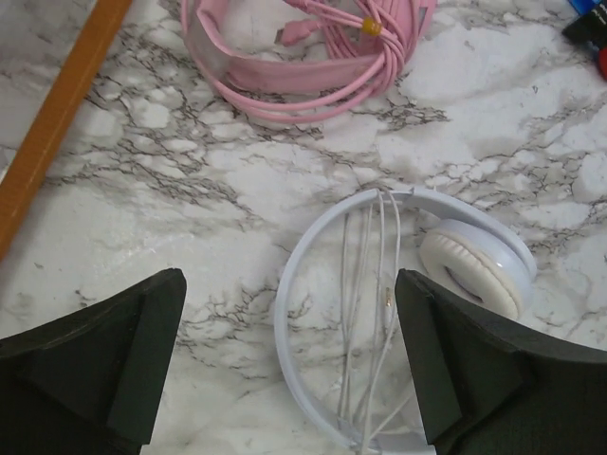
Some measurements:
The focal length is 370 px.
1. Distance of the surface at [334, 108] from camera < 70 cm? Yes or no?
Yes.
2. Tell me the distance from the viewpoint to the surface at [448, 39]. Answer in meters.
About 0.354 m.
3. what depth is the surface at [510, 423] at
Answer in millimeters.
The camera is 68 mm from the surface at [510, 423].
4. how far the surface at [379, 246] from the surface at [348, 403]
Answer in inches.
Around 5.0 in.
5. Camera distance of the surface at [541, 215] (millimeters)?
344 mm, roughly.
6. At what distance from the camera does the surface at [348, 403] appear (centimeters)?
It's roughly 28.9 cm from the lens.
